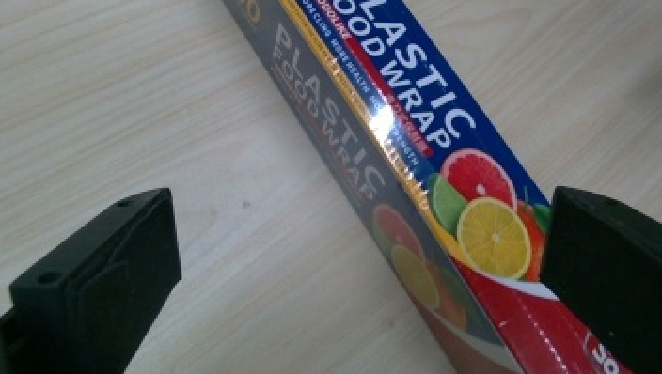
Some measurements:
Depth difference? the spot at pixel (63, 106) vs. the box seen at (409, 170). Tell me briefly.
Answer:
by 1.1 inches
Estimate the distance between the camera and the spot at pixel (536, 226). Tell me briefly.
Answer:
Looks like 6.3 inches.
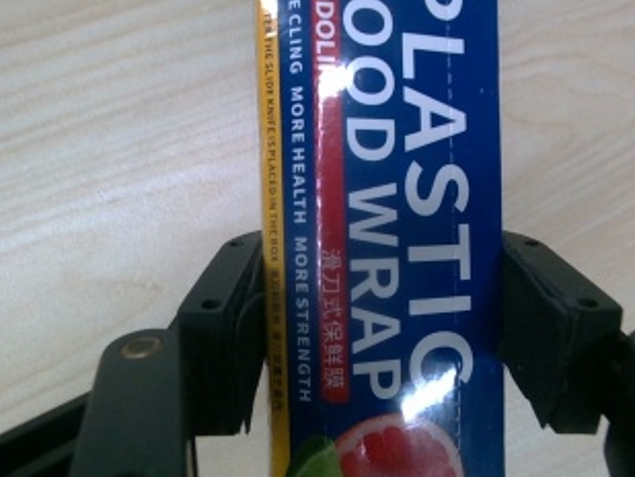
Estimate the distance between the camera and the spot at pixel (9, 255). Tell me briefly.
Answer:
Looks like 5.2 inches.
